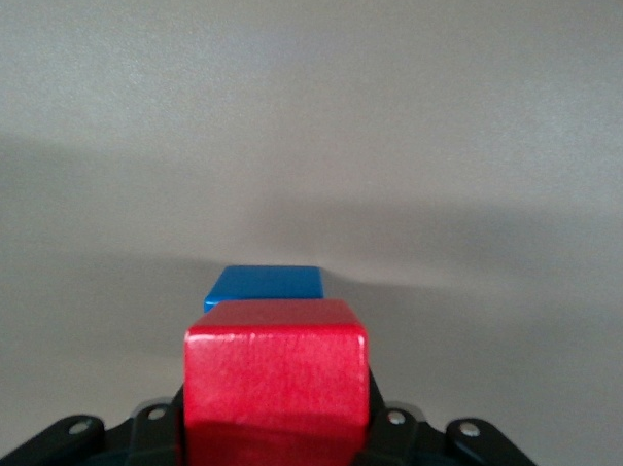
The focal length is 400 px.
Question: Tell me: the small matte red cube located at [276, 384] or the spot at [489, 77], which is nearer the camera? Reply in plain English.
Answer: Between the small matte red cube located at [276, 384] and the spot at [489, 77], the one more in the foreground is the small matte red cube located at [276, 384].

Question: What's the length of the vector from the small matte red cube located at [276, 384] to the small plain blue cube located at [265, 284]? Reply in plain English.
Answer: The direct distance between the small matte red cube located at [276, 384] and the small plain blue cube located at [265, 284] works out to 6.7cm.

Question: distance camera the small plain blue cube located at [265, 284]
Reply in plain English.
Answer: The small plain blue cube located at [265, 284] has a depth from the camera of 17.7cm.

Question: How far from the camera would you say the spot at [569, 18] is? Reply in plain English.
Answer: The spot at [569, 18] is at a depth of 18.5cm.

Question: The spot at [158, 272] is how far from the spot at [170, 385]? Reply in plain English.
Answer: Between the spot at [170, 385] and the spot at [158, 272], the distance is 6.5cm.

